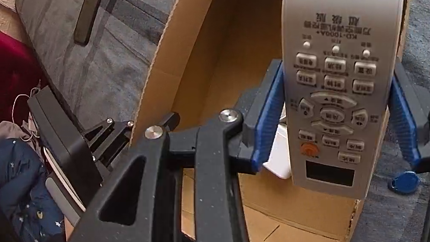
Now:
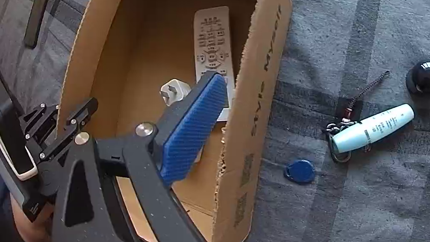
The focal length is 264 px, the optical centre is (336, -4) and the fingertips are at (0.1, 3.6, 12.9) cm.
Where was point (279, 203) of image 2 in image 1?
[379, 214]
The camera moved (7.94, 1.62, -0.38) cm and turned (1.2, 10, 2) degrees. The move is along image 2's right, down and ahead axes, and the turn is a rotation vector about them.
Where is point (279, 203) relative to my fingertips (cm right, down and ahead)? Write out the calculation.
Same point in image 1: (379, 214)
Lens distortion: too large to triangulate
Depth by eye: about 21.4 cm
Right of the camera: about -6.1 cm
Down from the camera: about 22.2 cm
Offset = (right, down, depth) - fingertips = (-6.1, 22.2, 21.4) - (0.1, 3.6, 12.9) = (-6.2, 18.6, 8.5) cm
Would the fingertips close on that exact spot? no
